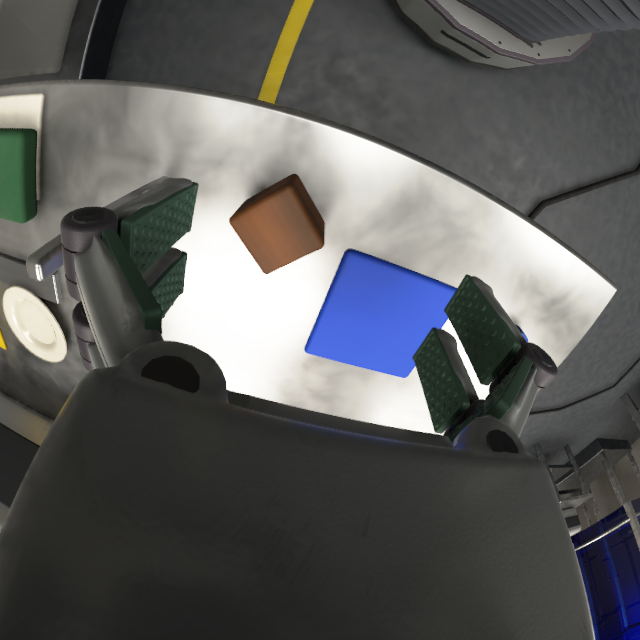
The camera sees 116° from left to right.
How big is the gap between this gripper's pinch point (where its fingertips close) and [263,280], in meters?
0.107

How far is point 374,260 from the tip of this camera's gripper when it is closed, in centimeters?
9.4

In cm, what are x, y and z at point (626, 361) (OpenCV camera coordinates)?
(199.9, 27.1, 136.4)

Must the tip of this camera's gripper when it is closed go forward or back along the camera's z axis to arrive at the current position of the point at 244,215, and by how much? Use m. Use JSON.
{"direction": "forward", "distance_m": 0.029}

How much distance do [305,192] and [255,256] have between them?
0.160 ft

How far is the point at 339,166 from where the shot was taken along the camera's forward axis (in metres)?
0.177

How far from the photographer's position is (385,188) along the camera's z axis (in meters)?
0.184

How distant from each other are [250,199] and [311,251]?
0.051m

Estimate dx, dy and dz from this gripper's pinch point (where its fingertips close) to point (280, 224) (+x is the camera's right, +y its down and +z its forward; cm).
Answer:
(-2.1, -3.4, 3.2)

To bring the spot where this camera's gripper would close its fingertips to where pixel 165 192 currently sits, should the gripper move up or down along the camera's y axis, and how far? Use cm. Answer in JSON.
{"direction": "up", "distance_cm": 2.4}

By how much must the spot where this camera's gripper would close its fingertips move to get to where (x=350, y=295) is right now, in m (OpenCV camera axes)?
(0.022, -0.001, 0.099)

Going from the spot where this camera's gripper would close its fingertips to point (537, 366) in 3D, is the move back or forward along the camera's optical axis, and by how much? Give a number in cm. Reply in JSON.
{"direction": "back", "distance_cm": 4.7}

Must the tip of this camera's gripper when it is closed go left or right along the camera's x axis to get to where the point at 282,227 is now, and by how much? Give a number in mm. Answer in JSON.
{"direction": "left", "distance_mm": 20}

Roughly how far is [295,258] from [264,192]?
4.3 centimetres

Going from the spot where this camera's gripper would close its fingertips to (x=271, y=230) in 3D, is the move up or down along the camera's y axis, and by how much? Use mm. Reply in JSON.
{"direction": "up", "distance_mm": 31}

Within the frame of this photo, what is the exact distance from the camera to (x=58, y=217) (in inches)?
7.45

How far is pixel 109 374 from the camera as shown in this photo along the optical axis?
33mm

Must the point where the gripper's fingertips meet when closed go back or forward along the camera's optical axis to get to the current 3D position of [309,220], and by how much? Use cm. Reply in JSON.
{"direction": "forward", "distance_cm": 3.2}

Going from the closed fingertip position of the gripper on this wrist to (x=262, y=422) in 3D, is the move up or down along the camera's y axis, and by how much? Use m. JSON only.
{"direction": "down", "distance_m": 0.029}

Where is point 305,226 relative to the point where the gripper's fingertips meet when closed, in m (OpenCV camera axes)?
(-0.008, -0.033, 0.033)
